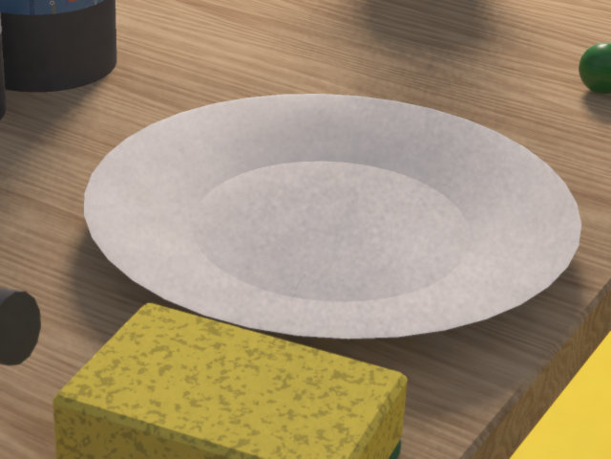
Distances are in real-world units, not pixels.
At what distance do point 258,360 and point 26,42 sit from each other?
288 millimetres

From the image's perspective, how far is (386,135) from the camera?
2.185 ft

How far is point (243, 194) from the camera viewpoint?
627mm

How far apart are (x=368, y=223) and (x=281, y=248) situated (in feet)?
0.139

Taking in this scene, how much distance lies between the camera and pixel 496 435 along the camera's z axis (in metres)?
0.510

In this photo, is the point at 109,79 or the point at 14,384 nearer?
the point at 14,384

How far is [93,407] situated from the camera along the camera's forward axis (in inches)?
17.72

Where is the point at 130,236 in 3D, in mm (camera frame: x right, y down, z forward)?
(-68, 3, 575)

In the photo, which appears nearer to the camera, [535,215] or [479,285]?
[479,285]

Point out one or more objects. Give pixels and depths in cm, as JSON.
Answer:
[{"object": "plate", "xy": [332, 215], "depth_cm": 61.5}]

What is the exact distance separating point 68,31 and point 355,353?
0.255m

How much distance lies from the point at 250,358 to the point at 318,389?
2.7 cm

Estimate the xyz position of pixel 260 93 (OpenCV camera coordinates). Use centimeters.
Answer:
(-2.2, -6.7, 72.5)

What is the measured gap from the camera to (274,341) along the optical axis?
48.4cm

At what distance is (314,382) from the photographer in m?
0.466

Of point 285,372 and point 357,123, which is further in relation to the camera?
point 357,123

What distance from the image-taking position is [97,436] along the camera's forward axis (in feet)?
1.485

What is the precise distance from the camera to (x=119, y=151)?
2.064 feet
